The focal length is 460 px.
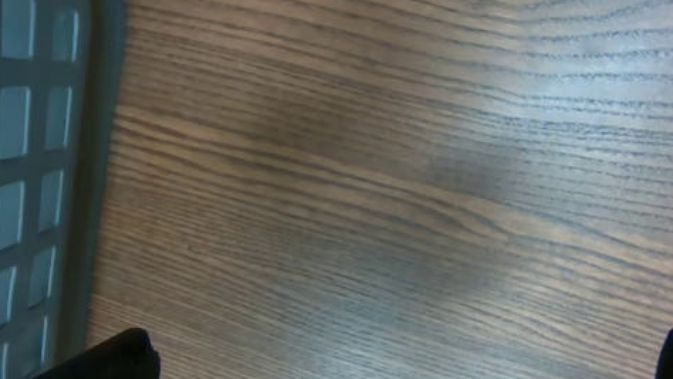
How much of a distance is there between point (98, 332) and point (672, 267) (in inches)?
12.39

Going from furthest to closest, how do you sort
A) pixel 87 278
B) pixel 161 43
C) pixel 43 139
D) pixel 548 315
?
pixel 87 278 > pixel 161 43 > pixel 548 315 > pixel 43 139

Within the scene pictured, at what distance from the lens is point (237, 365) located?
0.878 feet

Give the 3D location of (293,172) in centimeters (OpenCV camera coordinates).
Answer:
(-2.1, -0.9, 23.7)

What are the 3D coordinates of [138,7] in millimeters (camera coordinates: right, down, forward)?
(-98, -91, 241)

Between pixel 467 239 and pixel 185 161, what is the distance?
151mm

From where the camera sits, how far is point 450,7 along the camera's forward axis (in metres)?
0.205

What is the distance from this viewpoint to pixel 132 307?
0.907 feet

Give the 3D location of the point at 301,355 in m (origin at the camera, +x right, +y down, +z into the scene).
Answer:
(-0.019, 0.092, 0.257)

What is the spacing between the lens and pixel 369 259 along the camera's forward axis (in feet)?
0.776

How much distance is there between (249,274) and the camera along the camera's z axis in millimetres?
254

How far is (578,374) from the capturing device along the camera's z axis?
8.73 inches

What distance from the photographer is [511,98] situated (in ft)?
0.675

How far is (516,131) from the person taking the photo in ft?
0.682

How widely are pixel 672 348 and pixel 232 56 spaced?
21.4cm

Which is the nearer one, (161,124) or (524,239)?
(524,239)

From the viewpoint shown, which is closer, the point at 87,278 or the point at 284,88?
the point at 284,88

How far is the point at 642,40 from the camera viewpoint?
188 millimetres

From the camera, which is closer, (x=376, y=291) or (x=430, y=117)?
(x=430, y=117)

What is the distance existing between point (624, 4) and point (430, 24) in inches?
3.29

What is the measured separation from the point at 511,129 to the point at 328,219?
0.100 metres

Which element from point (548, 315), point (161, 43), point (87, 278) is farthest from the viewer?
point (87, 278)

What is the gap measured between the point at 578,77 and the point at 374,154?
0.328 feet
